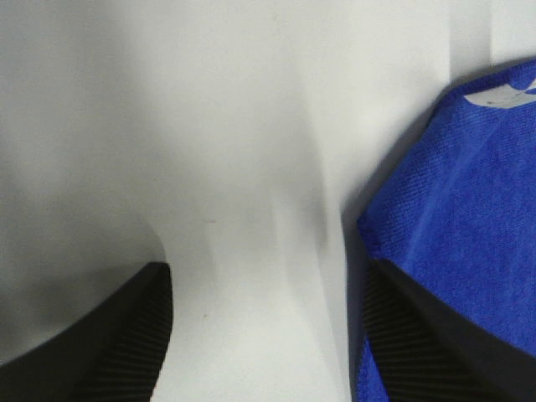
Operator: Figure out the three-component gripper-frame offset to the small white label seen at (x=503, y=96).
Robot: 92 millimetres right, 47 millimetres up and 58 millimetres forward.
